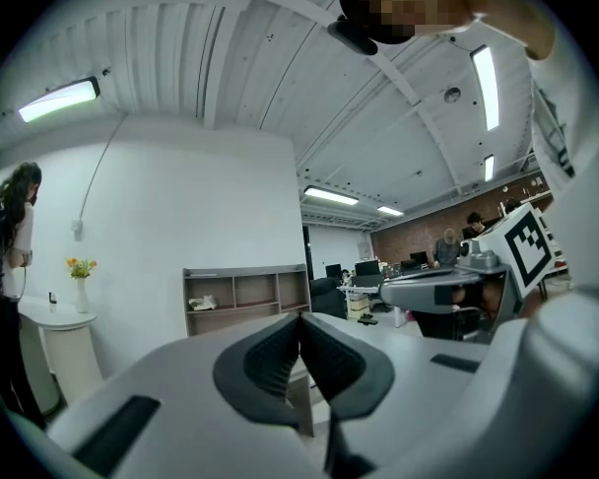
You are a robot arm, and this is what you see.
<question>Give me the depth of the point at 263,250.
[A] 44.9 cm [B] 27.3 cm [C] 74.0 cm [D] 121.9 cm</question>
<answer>[D]</answer>
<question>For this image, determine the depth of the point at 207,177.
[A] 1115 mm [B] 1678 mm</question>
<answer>[A]</answer>
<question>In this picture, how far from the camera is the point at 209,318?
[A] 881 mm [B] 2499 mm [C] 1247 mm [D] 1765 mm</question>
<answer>[A]</answer>
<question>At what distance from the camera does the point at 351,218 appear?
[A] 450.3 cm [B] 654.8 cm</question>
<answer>[A]</answer>
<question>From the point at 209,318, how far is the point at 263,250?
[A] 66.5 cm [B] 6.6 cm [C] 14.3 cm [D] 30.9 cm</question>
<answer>[A]</answer>
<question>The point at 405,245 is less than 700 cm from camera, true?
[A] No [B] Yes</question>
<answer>[B]</answer>
